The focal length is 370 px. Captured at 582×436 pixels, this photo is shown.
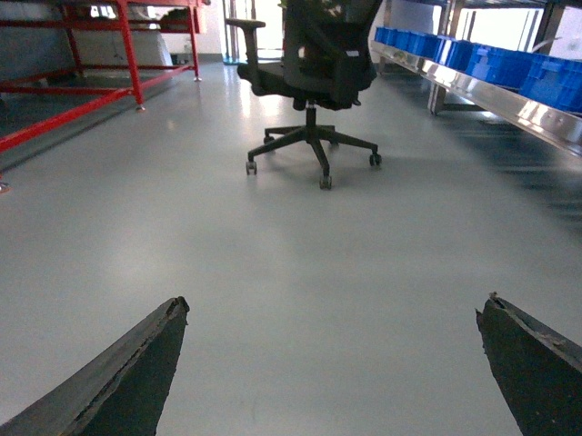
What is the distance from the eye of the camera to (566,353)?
0.07m

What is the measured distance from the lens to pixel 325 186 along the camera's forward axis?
1.55 m

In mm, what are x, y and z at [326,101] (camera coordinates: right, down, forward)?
(121, -531, 1550)

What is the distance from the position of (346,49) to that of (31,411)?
156.3 centimetres

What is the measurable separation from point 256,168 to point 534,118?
1.13 meters

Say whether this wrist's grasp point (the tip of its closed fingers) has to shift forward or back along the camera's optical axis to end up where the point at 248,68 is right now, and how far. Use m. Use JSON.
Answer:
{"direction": "forward", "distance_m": 1.434}

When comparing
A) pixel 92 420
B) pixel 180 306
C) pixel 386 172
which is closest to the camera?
pixel 92 420

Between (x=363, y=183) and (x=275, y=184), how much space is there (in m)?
0.39

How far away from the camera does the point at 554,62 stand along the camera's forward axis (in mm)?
1289

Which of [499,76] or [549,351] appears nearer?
[549,351]

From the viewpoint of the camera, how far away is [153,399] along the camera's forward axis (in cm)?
8.5

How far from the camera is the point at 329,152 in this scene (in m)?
1.94

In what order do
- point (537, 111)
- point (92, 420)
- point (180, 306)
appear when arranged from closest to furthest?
point (92, 420) → point (180, 306) → point (537, 111)

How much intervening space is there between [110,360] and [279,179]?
1.57m

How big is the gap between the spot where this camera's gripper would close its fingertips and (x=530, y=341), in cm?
4.7

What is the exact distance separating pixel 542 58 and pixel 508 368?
1712 millimetres

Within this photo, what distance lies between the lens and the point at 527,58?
1535 millimetres

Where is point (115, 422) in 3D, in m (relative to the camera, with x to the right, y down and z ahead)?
(-0.036, 0.040, 0.073)

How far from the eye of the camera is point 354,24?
1.44 meters

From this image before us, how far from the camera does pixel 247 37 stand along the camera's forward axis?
147.8 cm

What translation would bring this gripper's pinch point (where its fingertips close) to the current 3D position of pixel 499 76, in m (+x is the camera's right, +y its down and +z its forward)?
(0.891, -0.689, 1.513)

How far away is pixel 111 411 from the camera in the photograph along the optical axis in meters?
0.07

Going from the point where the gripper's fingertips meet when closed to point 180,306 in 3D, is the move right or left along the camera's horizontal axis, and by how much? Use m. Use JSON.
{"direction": "left", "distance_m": 0.041}

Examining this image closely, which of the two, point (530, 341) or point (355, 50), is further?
point (355, 50)

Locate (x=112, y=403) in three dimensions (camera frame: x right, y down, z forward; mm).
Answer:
(-36, 35, 71)

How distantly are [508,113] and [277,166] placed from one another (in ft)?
3.30
